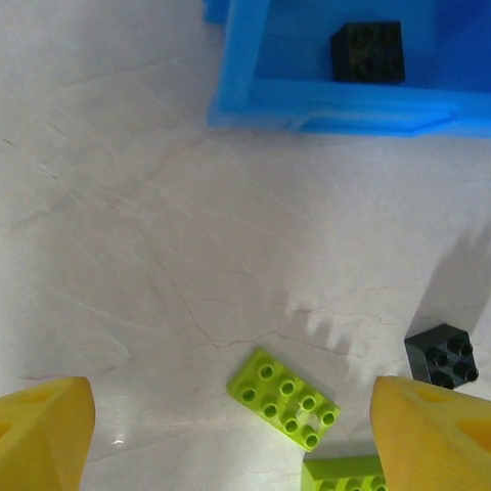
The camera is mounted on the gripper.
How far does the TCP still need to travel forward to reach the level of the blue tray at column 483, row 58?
About 15.4 centimeters.

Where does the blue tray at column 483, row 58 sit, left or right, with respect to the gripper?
Right.

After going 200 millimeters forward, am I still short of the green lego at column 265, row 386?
No.

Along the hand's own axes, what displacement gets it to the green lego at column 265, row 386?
Go 2.0 centimeters to the right, 9.8 centimeters down and 10.2 centimeters forward.

